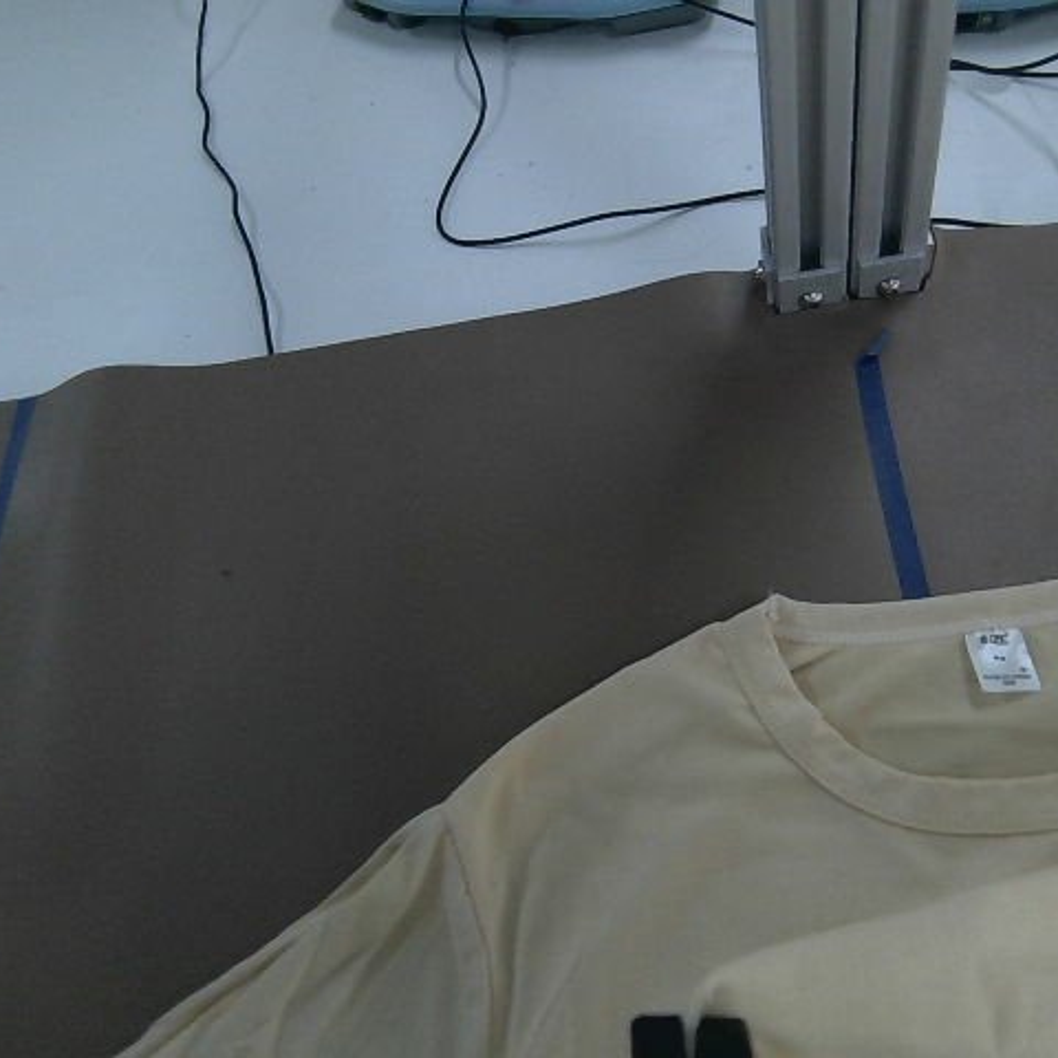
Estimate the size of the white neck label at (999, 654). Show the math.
Actual size: about 2.3 cm
Endpoints: (992, 631), (1013, 693)
Size in the image = sqrt((1013 - 992)^2 + (693 - 631)^2) = 65 px
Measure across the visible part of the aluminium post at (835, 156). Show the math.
Actual size: about 6.6 cm
Endpoints: (763, 156), (937, 156)
Size in the image = 937 - 763 = 174 px
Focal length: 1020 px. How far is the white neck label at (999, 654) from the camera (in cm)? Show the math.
Distance from the camera = focal length * actual size / size in the image = 1020 * 2.3 / 65 = 36.1 cm
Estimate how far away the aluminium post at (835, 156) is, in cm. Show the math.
Distance from the camera = focal length * actual size / size in the image = 1020 * 6.6 / 174 = 38.7 cm
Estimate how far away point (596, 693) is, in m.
0.371
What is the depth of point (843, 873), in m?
0.331
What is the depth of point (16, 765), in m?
0.407
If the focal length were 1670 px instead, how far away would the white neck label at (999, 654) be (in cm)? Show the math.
Distance from the camera = focal length * actual size / size in the image = 1670 * 2.3 / 65 = 59.1 cm
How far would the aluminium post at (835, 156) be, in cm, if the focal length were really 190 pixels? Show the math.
Distance from the camera = focal length * actual size / size in the image = 190 * 6.6 / 174 = 7.2 cm
